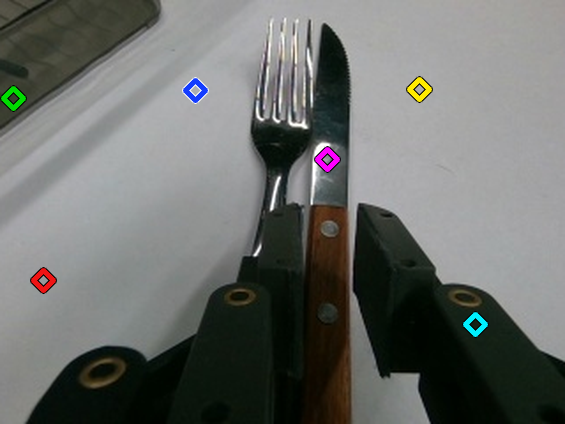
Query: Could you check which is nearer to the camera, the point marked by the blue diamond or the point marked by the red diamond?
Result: I'd say the point marked by the red diamond.
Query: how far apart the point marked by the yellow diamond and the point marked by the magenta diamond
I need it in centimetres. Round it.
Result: Estimated: 6cm.
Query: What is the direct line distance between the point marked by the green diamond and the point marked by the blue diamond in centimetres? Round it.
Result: Around 7cm, point to point.
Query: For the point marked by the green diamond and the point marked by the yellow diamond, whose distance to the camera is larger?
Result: The point marked by the yellow diamond is more distant.
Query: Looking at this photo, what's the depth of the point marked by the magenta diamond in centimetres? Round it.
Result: Its depth is about 14cm.
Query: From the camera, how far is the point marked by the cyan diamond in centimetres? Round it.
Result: 6cm or so.
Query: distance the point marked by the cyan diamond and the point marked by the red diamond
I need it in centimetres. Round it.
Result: Roughly 12cm in a straight line.
